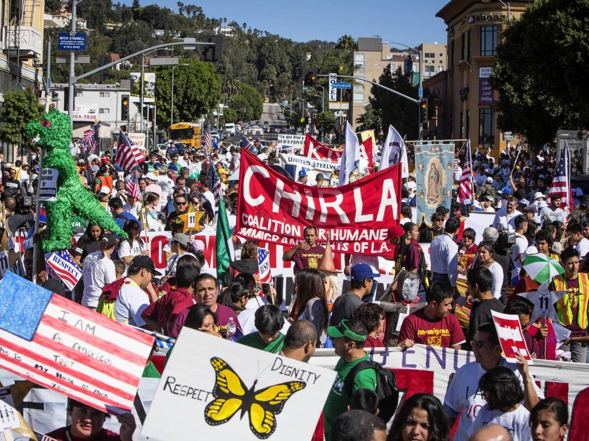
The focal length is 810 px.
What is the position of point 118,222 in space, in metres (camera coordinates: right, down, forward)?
(-2.56, 0.04, 11.73)

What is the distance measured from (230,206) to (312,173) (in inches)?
271

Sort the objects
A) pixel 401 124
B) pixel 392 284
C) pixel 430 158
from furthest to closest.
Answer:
1. pixel 401 124
2. pixel 430 158
3. pixel 392 284

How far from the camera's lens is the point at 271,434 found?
4.08 m

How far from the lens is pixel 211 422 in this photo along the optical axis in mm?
4065

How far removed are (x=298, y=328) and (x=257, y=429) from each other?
3.50 ft

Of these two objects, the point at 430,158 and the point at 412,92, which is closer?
the point at 430,158

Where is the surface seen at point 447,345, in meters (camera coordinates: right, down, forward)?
(1.22, 1.00, 6.43)

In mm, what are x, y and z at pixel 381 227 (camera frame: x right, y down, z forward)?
(1023, 81, 9468)

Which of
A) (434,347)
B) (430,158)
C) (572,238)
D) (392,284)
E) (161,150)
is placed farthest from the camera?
(161,150)

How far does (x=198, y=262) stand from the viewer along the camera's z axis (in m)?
8.02

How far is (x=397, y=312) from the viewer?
7.81 meters

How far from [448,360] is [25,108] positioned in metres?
31.6

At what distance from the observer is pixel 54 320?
429cm

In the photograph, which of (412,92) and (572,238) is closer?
(572,238)

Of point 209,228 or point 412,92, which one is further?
point 412,92

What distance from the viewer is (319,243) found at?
9.38 meters

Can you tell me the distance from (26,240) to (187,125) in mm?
60166

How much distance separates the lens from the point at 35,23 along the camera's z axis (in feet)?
142

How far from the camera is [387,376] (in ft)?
16.6

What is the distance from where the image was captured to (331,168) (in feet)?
63.0

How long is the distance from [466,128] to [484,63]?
5.10 meters

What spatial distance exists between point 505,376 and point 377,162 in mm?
23245
